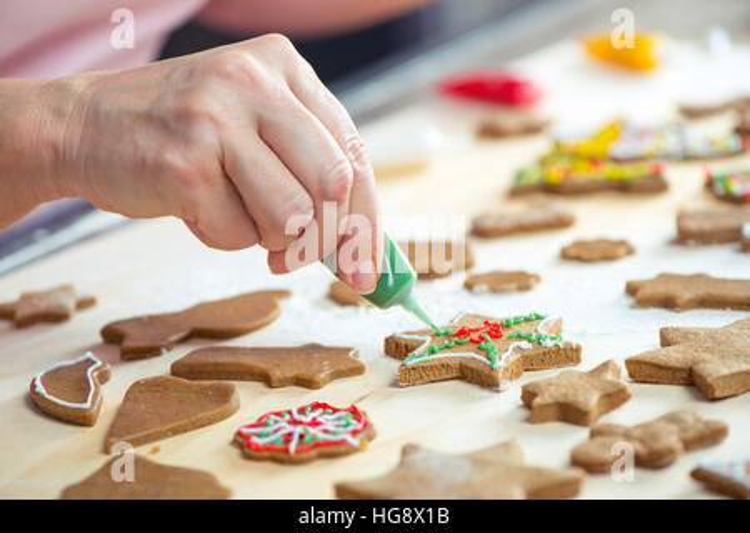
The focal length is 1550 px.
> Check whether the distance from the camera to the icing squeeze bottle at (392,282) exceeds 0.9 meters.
no
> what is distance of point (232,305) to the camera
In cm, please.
I'd say 67.0 centimeters.
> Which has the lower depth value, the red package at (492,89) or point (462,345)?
Point (462,345) is in front.
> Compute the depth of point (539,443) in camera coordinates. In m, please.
Depth: 0.547 meters.
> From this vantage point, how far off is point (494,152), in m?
About 0.877 meters from the camera.
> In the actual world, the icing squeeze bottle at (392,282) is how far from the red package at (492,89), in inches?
Approximately 15.7 inches.
